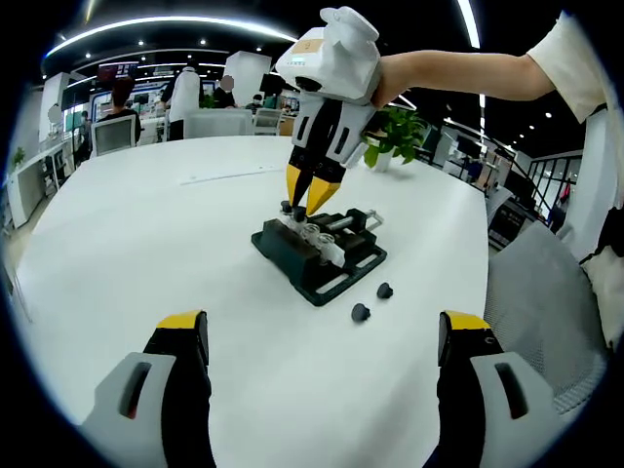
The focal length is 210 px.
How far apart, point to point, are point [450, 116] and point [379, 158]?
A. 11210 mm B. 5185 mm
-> B
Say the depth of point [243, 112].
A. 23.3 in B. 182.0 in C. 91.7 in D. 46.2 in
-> D
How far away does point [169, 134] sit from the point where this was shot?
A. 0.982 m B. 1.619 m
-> B
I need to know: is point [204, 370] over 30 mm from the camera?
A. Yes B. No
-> A
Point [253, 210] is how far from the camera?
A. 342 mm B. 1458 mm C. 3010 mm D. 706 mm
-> A
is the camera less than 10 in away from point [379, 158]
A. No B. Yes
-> A
